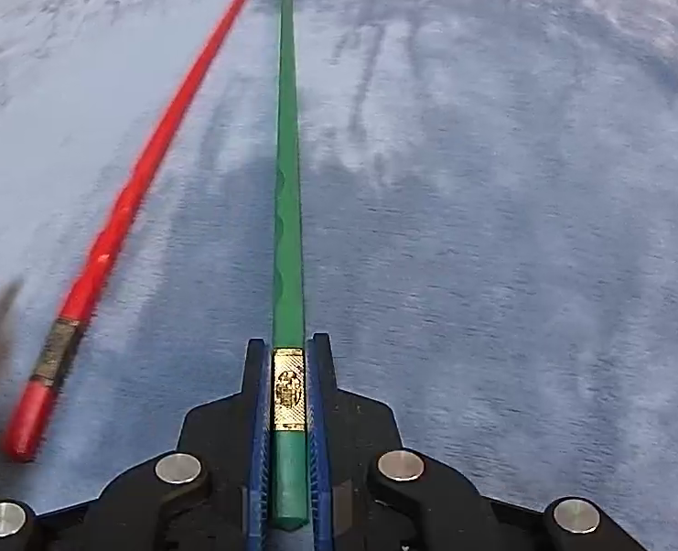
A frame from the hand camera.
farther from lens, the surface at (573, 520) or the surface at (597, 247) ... the surface at (597, 247)
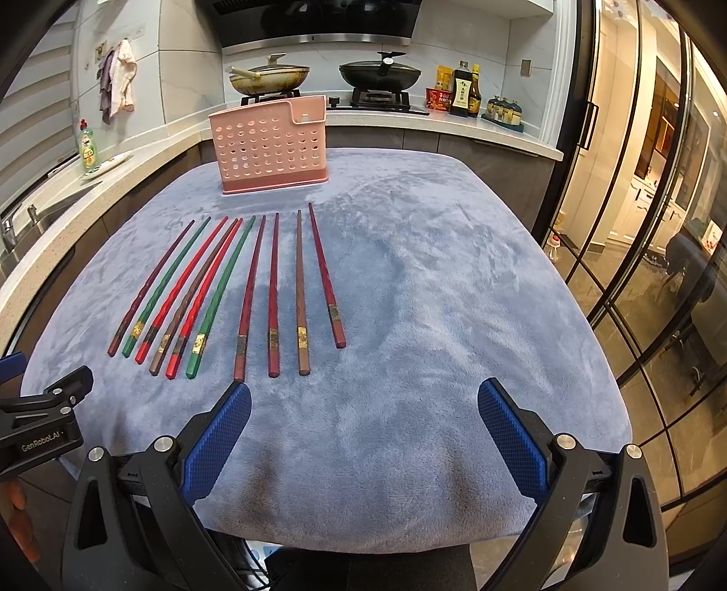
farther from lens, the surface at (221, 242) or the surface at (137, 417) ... the surface at (221, 242)
